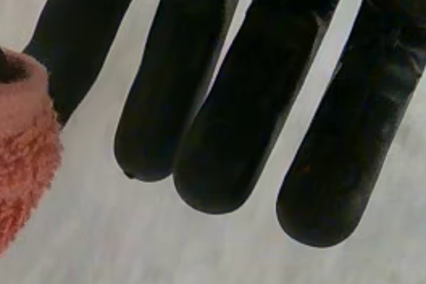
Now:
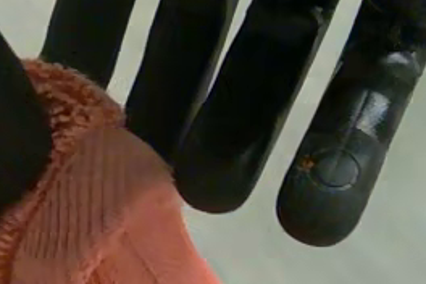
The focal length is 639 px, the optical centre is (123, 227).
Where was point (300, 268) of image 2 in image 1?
out of view
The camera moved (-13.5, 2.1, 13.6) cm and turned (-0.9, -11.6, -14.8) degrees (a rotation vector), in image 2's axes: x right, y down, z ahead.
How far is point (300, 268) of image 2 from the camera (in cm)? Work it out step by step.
Match in image 1: out of view, so can't triangulate
Estimated depth ≈ 59.5 cm
